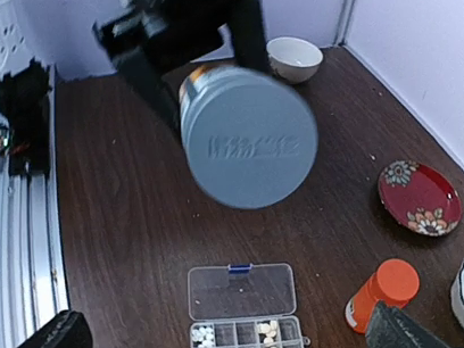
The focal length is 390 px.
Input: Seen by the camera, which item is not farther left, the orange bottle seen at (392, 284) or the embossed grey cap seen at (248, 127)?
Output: the orange bottle
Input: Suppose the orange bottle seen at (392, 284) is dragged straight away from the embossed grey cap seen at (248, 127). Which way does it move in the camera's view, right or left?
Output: right
